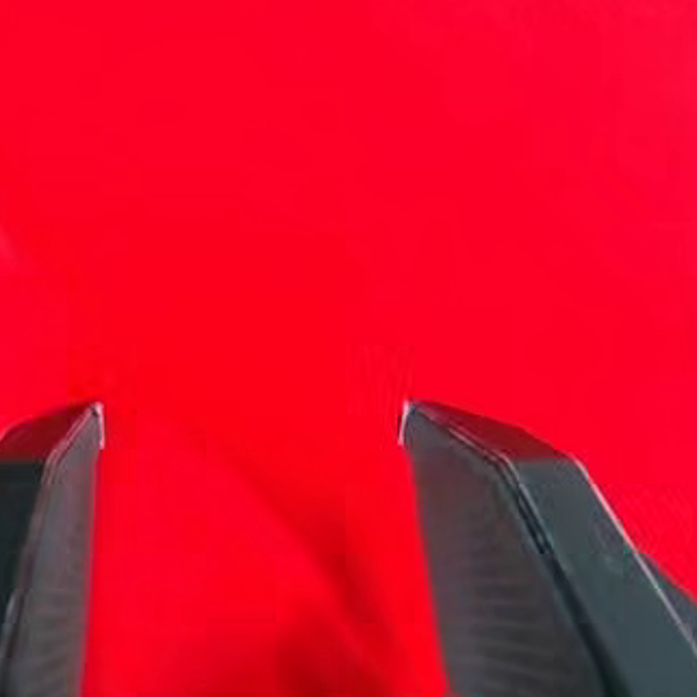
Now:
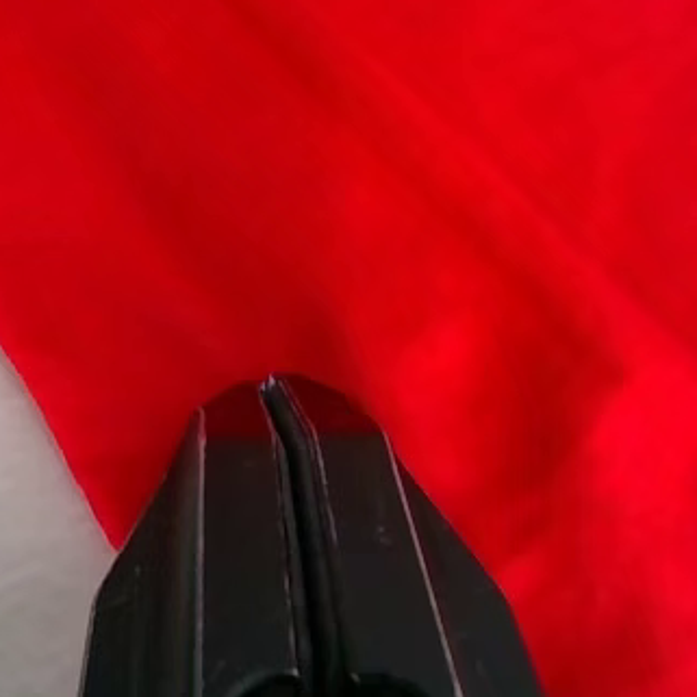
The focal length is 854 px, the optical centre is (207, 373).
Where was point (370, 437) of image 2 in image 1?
on the gripper
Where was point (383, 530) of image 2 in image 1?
on the gripper
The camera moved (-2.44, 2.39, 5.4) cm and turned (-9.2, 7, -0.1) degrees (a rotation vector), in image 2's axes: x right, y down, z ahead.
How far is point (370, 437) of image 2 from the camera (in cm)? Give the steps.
Match in image 1: it moves with the camera, so can't triangulate
Depth ≈ 7.4 cm
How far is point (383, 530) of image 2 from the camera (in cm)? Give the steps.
Match in image 1: it moves with the camera, so can't triangulate
Depth ≈ 6.5 cm
